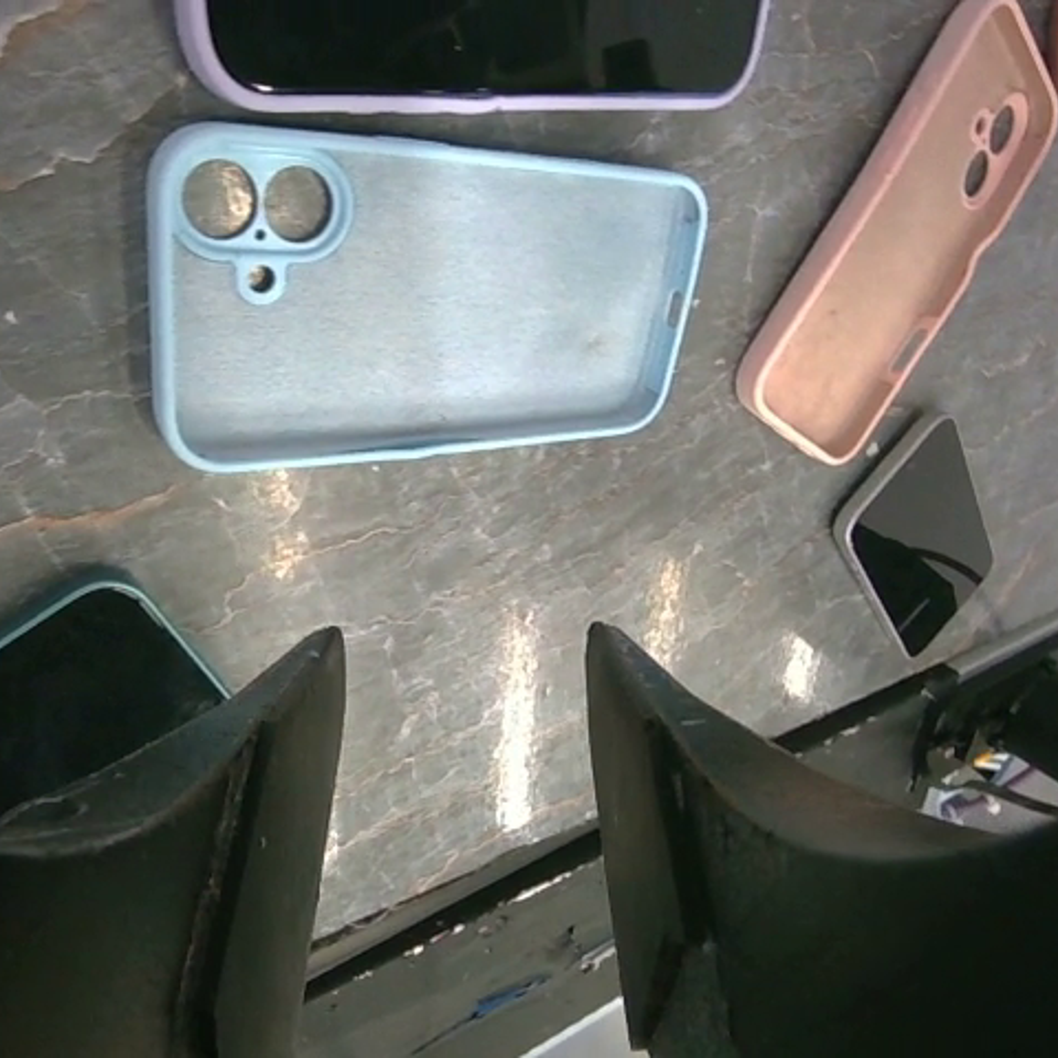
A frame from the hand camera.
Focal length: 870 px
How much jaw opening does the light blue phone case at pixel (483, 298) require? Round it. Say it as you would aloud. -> Three inches
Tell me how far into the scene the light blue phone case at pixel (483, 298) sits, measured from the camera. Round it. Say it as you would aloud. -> Nine inches
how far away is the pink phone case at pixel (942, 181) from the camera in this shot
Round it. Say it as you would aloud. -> Twelve inches
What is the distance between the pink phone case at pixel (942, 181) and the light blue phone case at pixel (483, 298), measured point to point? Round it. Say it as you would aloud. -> Eight inches
